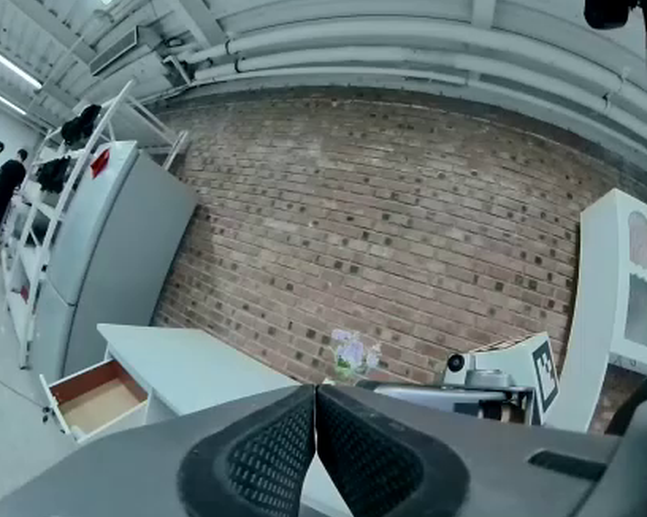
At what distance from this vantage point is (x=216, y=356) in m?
1.004

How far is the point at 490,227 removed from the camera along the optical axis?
1043mm

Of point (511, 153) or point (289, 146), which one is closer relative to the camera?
point (511, 153)

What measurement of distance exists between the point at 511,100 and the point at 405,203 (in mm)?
1030

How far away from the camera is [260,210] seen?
139.0 centimetres

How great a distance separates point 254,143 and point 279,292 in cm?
108.1

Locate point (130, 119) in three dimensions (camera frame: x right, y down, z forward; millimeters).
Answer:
(-1429, -1062, 1354)

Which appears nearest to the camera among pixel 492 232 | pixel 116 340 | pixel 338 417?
pixel 338 417

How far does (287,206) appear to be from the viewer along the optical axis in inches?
53.03

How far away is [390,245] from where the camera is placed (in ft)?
3.755

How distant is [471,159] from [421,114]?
0.424 metres

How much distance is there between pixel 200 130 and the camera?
1.793 metres

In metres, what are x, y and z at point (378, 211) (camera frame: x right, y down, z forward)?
(0.281, -0.241, 1.206)

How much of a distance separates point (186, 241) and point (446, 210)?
159.0 centimetres

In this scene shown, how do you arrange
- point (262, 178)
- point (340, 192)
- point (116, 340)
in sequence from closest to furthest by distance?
point (116, 340), point (340, 192), point (262, 178)

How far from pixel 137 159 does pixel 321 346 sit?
1.320m

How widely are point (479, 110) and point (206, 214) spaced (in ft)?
6.181

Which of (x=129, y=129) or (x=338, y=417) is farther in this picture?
(x=129, y=129)

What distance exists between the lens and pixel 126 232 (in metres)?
1.034

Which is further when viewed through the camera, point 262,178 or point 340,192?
point 262,178

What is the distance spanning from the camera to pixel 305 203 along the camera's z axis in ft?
4.344

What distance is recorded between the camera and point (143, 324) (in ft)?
4.143

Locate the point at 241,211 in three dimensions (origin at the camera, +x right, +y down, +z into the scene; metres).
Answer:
(-0.505, -0.294, 1.425)
